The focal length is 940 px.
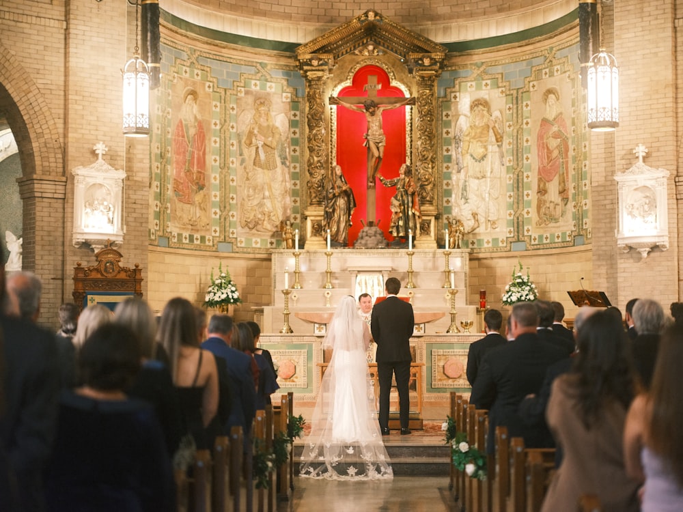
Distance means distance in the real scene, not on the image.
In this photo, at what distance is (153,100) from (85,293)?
438cm

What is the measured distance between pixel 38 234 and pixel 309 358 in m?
4.55

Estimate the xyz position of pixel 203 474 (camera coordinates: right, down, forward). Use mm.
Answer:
(-684, 1079, 4668)

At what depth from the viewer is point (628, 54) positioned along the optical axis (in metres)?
15.4

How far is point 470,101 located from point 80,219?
8.28m

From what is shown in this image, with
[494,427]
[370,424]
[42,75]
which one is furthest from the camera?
[42,75]

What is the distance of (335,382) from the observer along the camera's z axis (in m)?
10.3

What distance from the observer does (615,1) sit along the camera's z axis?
15.5 metres

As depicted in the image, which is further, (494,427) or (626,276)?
(626,276)

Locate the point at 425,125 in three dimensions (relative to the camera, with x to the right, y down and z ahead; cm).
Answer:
(164, -255, 1852)

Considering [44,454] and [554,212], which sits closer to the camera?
[44,454]

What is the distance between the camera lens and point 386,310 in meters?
10.8

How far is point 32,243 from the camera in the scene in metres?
14.4

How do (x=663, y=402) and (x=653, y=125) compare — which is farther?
(x=653, y=125)

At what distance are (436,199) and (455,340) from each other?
5.22 meters

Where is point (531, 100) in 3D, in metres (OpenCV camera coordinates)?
(3.66, -2.99, 18.19)

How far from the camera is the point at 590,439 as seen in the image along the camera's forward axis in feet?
13.1

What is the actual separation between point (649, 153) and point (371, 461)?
7864mm

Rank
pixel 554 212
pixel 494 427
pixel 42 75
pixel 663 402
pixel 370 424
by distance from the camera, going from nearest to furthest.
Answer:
pixel 663 402, pixel 494 427, pixel 370 424, pixel 42 75, pixel 554 212

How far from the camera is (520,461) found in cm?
513

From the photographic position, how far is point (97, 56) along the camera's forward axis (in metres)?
15.0

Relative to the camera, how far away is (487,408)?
258 inches

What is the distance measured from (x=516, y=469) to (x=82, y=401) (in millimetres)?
2595
